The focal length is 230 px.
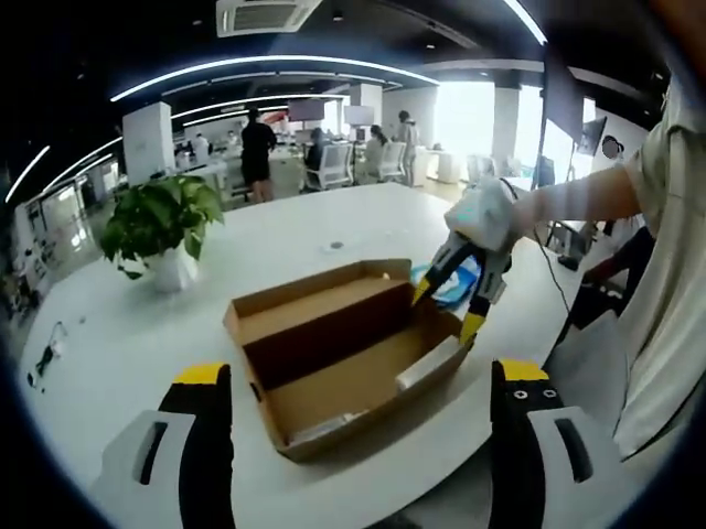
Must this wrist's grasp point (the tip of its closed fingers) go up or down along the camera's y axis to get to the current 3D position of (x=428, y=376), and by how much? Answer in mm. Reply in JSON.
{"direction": "down", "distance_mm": 85}

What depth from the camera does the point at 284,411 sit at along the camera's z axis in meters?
0.269

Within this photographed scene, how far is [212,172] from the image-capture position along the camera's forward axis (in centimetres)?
241.4

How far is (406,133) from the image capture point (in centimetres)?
325.2

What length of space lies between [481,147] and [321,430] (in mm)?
5498

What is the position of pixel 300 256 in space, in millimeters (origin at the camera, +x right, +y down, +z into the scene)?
(-170, -18, 632)

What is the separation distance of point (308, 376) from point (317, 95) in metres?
7.330

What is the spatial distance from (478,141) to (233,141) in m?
6.211

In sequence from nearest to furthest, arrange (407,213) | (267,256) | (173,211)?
(173,211) < (267,256) < (407,213)

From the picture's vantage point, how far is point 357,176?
3.520 meters

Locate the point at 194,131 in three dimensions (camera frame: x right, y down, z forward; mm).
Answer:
(-4549, -3575, 4364)

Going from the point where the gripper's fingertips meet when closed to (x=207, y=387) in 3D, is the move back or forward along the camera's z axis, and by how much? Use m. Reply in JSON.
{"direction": "back", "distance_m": 0.054}

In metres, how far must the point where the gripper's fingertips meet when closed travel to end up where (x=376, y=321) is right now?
0.269

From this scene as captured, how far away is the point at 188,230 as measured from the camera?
0.395 meters

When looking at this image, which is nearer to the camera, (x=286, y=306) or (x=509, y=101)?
(x=286, y=306)

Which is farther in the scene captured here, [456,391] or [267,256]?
[267,256]

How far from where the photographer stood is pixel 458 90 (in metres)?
4.034

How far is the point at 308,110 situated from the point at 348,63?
73.58 inches

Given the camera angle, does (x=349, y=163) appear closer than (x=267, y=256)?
No

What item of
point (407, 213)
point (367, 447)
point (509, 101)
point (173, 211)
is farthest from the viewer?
point (509, 101)

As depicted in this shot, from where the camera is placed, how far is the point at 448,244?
0.314 metres

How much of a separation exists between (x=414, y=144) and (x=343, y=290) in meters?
3.588

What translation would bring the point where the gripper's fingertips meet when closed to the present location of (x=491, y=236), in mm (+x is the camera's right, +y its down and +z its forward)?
(147, -80, 106)

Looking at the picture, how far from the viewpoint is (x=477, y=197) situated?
228 mm

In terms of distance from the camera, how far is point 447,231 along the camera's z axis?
0.786 meters

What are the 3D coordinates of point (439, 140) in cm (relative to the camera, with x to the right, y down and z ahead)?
(189.7, -298.2, 489.7)

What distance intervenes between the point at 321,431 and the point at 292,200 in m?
1.047
